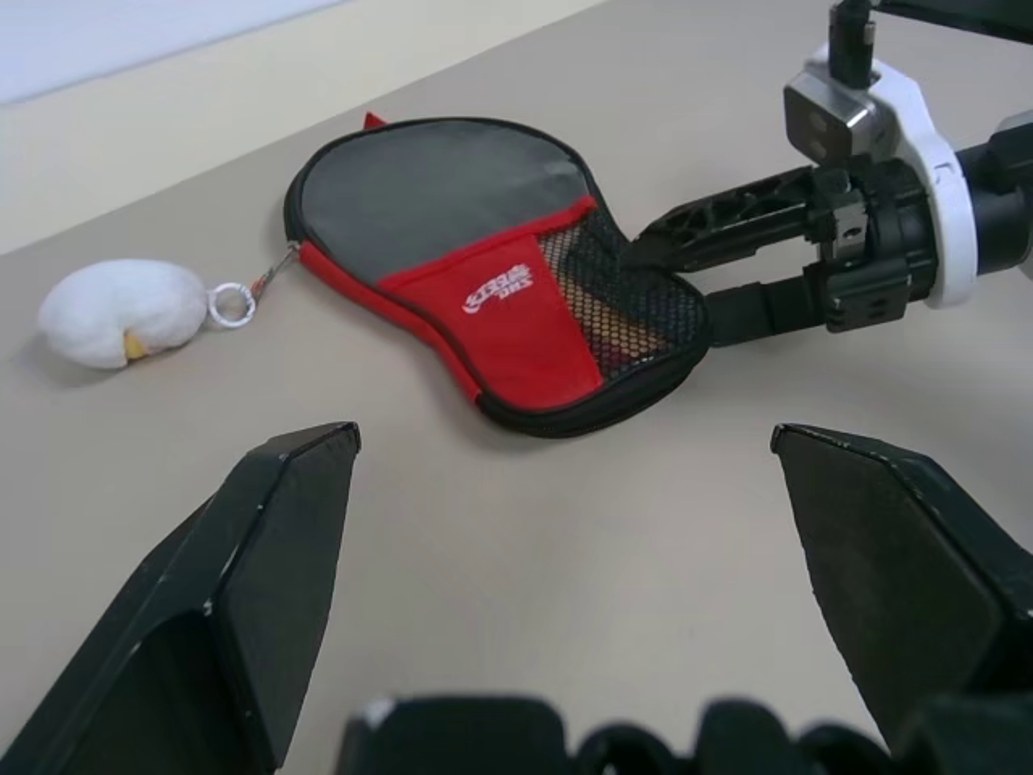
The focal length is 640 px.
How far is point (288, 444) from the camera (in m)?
0.085
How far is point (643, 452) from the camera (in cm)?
26.1
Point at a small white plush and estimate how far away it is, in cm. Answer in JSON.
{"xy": [113, 314], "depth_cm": 26.2}
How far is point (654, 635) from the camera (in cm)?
21.0
